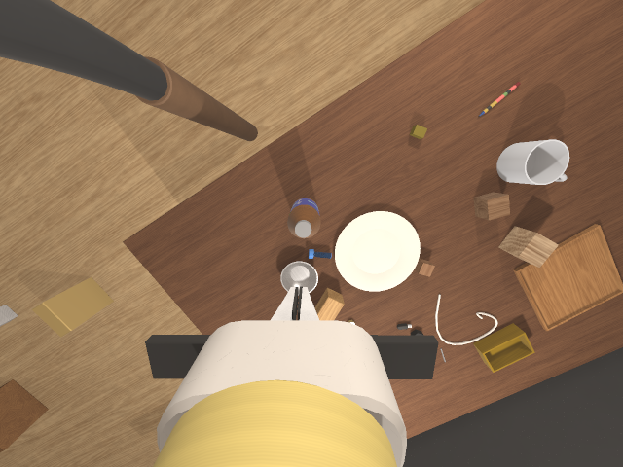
**distance the block located at (329, 305) and the bowl located at (299, 276)**
10.6 centimeters

**Who's closer to the camera, point (105, 383) or the bowl located at (299, 276)?**
The bowl located at (299, 276)

**How far away from the viewer does the block located at (329, 305) sit?**
62.1 centimeters

**Distance from point (113, 93) to the cube located at (424, 268)?**
170.4 centimeters

**Along the viewing direction, how far away is the plate located at (377, 251)?**
63.1 centimeters

**How far into the scene is point (160, 293), counting from the camera?**
161.5 centimeters

